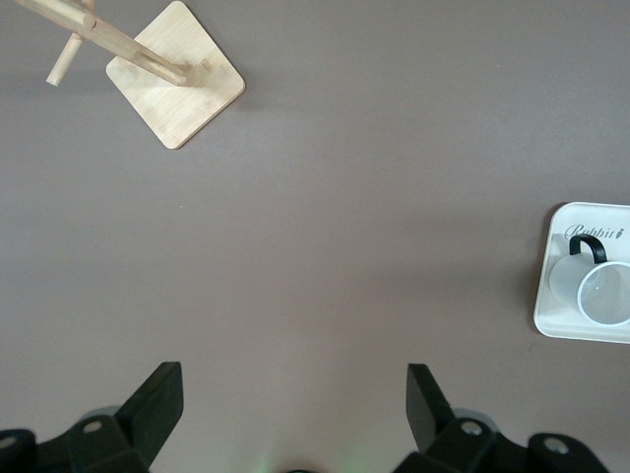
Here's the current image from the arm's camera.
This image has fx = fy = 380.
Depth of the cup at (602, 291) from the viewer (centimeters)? 57.4 centimeters
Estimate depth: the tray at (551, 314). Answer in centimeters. 61.3 centimeters
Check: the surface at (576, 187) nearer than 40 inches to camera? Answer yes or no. Yes
